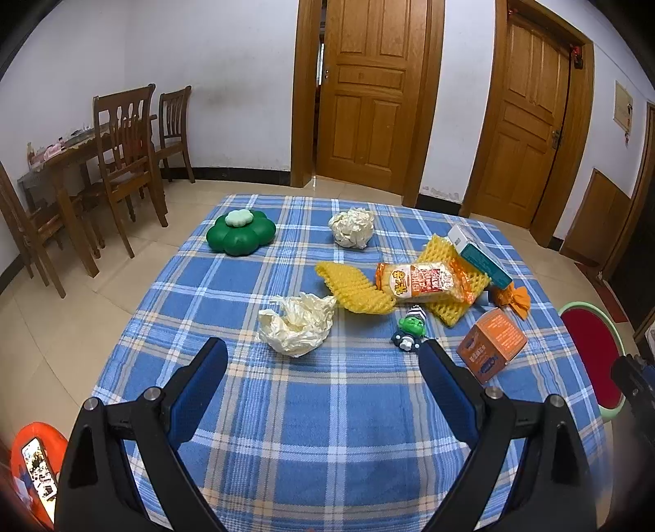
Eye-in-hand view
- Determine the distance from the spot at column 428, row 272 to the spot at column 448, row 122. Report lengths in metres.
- Approx. 1.64 m.
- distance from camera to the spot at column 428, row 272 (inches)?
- Approx. 10 in.
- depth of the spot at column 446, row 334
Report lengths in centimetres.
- Approx. 23 cm.
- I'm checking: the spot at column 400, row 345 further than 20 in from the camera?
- No.
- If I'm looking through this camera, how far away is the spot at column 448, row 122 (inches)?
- Approx. 52 in.
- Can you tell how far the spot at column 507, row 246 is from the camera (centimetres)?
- Approx. 39 cm.
